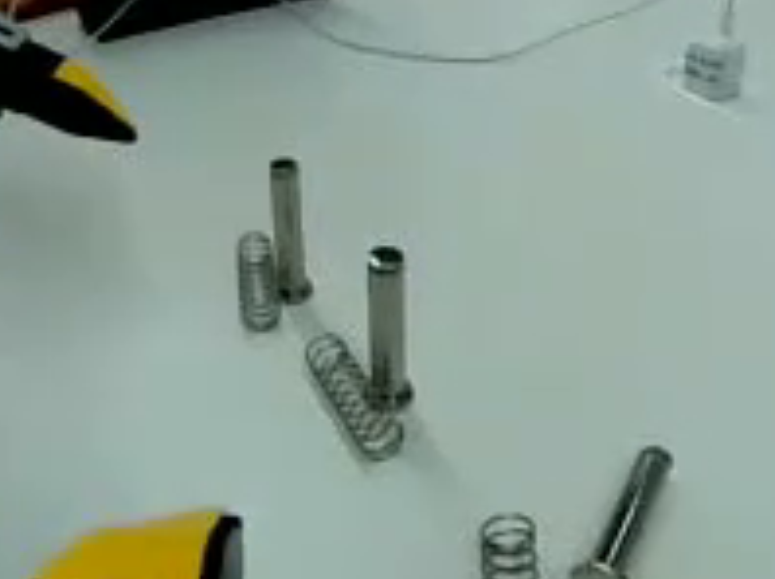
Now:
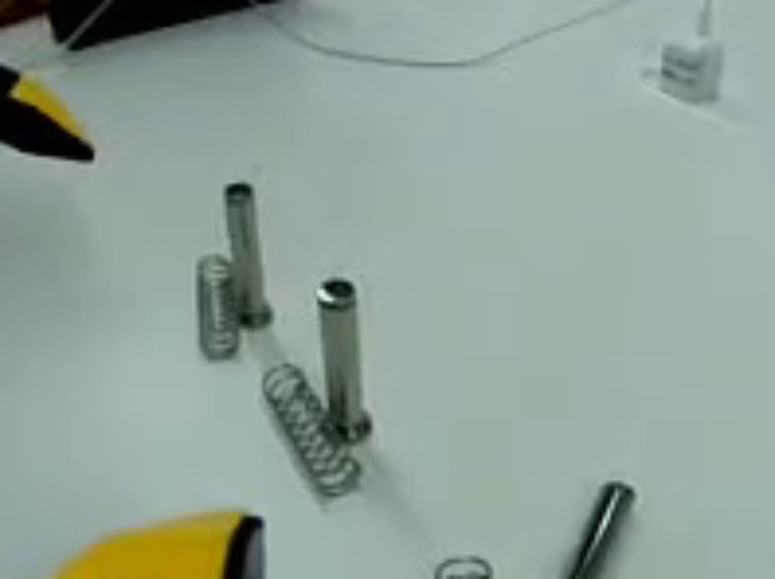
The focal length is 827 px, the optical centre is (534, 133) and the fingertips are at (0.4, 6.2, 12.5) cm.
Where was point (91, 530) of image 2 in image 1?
[81, 523]
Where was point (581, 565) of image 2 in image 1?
[621, 523]
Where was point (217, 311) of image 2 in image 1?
[257, 286]
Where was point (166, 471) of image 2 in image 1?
[198, 442]
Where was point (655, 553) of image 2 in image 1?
[691, 519]
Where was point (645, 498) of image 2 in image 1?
[680, 464]
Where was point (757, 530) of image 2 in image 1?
out of view
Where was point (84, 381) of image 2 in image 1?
[121, 353]
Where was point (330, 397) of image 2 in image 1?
[373, 365]
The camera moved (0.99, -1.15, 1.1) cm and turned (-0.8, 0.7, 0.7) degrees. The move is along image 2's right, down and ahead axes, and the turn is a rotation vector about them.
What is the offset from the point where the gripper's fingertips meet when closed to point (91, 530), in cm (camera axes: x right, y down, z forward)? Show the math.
Match in image 1: (81, 523)
Lens distortion: too large to triangulate
Estimated depth ~ 20.3 cm
Right of the camera ~ -13.4 cm
Down from the camera ~ 12.0 cm
Offset = (right, down, depth) - fingertips = (-13.4, 12.0, 20.3) - (0.4, 6.2, 12.5) = (-13.8, 5.8, 7.8) cm
Between the fingers? no
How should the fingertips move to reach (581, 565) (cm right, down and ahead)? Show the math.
Match in image 1: (621, 523)
Lens distortion: too large to triangulate
Estimated depth ~ 20.4 cm
Right of the camera ~ 1.3 cm
Down from the camera ~ 11.8 cm
Offset = (right, down, depth) - fingertips = (1.3, 11.8, 20.4) - (0.4, 6.2, 12.5) = (0.9, 5.6, 7.9) cm
Between the fingers? no
